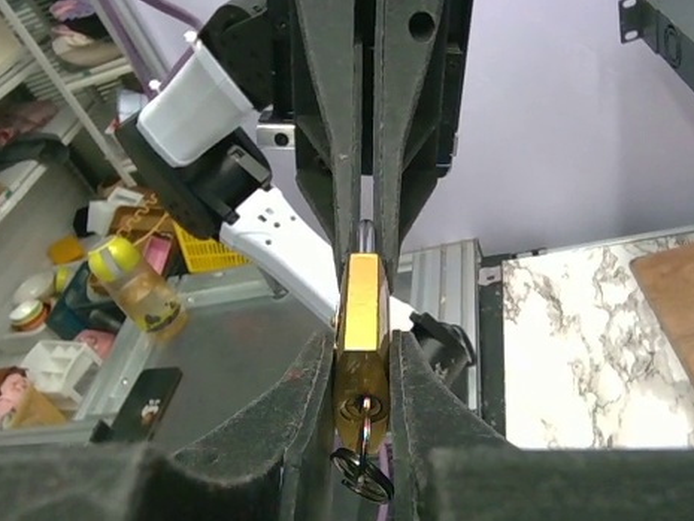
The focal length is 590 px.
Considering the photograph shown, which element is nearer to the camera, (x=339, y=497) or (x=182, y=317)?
(x=339, y=497)

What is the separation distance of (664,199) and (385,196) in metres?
0.69

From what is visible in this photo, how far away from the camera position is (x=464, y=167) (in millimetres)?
754

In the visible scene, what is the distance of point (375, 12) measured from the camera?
0.610ft

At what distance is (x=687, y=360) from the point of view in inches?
22.42

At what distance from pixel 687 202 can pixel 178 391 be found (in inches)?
28.65

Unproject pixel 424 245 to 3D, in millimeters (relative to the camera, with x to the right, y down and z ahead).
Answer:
(115, -22, 863)

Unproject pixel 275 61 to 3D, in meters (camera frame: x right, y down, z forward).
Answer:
(-0.026, -0.073, 0.219)

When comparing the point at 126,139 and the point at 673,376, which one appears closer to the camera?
the point at 126,139

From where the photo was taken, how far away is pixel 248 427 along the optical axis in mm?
87

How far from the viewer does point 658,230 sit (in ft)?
2.50

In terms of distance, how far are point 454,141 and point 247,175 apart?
0.35m

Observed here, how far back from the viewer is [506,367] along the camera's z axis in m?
0.66

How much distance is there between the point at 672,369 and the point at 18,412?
1.75 meters

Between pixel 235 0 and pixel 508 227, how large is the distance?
1.891ft

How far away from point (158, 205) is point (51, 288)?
60.6cm

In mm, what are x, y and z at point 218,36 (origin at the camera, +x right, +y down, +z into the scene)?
(-71, -125, 333)

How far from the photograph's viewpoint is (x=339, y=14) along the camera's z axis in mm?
177

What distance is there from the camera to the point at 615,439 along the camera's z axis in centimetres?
54.9

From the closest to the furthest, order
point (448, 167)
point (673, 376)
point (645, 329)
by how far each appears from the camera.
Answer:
point (448, 167) < point (673, 376) < point (645, 329)

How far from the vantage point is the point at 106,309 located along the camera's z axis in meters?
2.15

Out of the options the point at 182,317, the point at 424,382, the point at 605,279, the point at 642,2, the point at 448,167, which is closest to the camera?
the point at 424,382

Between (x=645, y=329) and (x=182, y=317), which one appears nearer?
(x=645, y=329)
